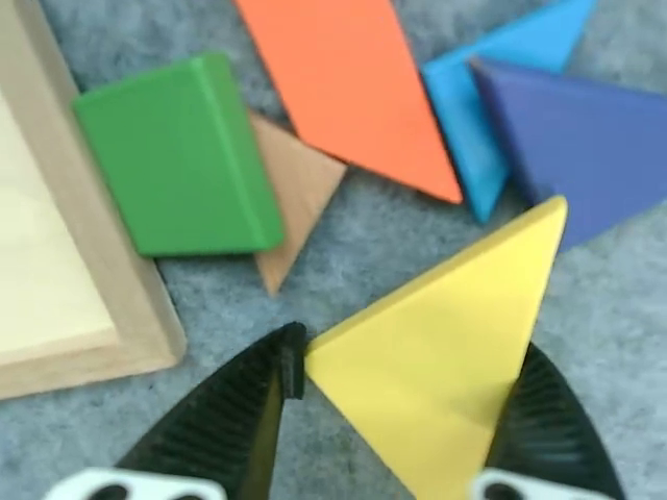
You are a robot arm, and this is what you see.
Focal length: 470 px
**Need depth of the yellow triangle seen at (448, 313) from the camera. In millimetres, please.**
That's 98 mm.

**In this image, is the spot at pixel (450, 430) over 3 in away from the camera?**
yes

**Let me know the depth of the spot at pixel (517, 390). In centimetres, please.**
Looks like 9.9 cm.

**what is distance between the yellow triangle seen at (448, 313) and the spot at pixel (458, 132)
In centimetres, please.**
Close to 3.7 cm.

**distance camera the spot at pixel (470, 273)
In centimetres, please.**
Somewhere near 9.3 cm.

